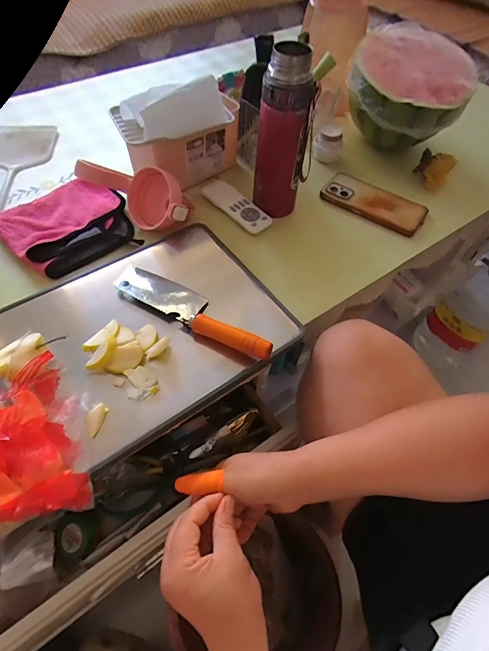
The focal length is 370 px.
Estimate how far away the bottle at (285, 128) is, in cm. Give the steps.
Edges: (297, 40), (272, 218)
True size parallel to the image plane ≈ 24.8 cm
Size in pixels = √((297 − 272)² + (218 − 40)²) = 180 px
Distance from the camera = focal length × true size ÷ size in pixels = 370 × 24.8 ÷ 180 = 51.0 cm
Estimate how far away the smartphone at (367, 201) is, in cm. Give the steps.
Edges: (327, 182), (422, 224)
True size parallel to the image plane ≈ 17.1 cm
Size in pixels = √((422 − 327)² + (224 − 182)²) = 104 px
Distance from the camera = focal length × true size ÷ size in pixels = 370 × 17.1 ÷ 104 = 60.8 cm
